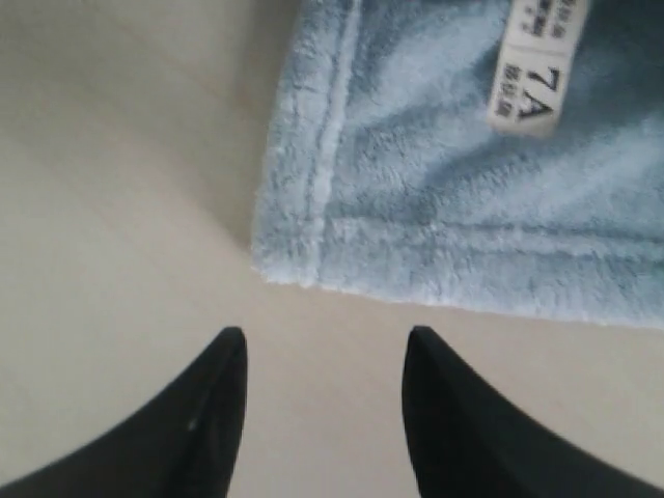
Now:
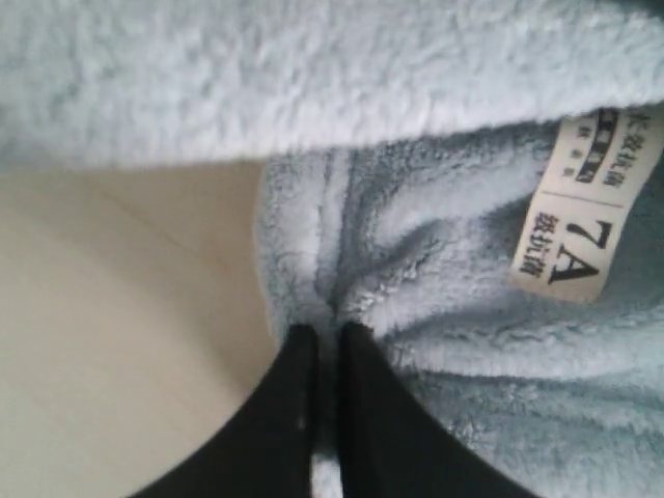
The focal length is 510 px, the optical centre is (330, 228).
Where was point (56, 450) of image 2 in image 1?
[137, 278]
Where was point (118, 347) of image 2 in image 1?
[188, 199]
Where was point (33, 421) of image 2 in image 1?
[120, 256]
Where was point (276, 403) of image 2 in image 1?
on the gripper
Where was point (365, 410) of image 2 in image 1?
on the gripper
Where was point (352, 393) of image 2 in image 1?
on the gripper
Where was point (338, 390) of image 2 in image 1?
on the gripper
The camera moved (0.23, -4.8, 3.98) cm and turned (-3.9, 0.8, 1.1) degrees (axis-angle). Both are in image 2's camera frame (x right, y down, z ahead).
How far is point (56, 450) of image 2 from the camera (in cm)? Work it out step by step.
Same point in image 1: (137, 278)
Lens distortion: small
Without the rotation = (137, 278) rotated by (3.9, -0.8, -1.1) degrees = (130, 247)
Parallax in y = 247 - 450 = -203 px
Pixels from centre = 247 - 228 = 19 px
Depth = (focal length * move down - pixels from centre * move ahead) / parallax = (510 * (-4.8) - 19 * 3.98) / (-203) = (-2448 - 75.62) / (-203) = -2523.62 / (-203) = 12.4 cm
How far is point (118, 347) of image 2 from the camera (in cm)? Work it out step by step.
Same point in image 1: (188, 199)
Lens distortion: small
Without the rotation = (188, 199) rotated by (3.9, -0.8, -1.1) degrees = (179, 167)
Parallax in y = 167 - 347 = -180 px
Pixels from centre = 167 - 228 = -61 px
Depth = (focal length * move down - pixels from centre * move ahead) / parallax = (510 * (-4.8) - (-61) * 3.98) / (-180) = (-2448 - (-242.78)) / (-180) = -2205.22 / (-180) = 12.3 cm
